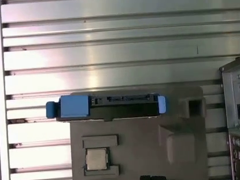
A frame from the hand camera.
Looking at this photo, what's the depth of the disk at (121, 104)? Measure in m.
=> 0.223
Find which of the point at (190, 91) and the point at (140, 97) lies farther from the camera.
=> point at (190, 91)
Camera distance of the point at (172, 70)? Measure in m.
=> 0.379
Tell me the distance from the viewpoint to the point at (97, 11). Measure in m.
=> 0.393
Depth to the point at (35, 32), please. Measure in m.
=> 0.397
